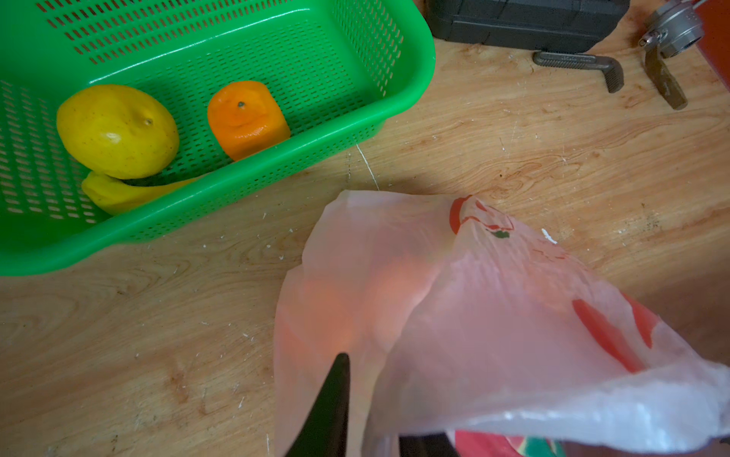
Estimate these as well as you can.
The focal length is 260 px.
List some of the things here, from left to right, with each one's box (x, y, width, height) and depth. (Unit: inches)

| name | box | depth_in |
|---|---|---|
| yellow mango | [57, 85, 122, 94] | 8.2 |
| yellow banana | [82, 171, 119, 45] | 9.1 |
| orange bell pepper | [208, 81, 82, 80] | 9.6 |
| black plastic case | [426, 0, 203, 53] | 12.8 |

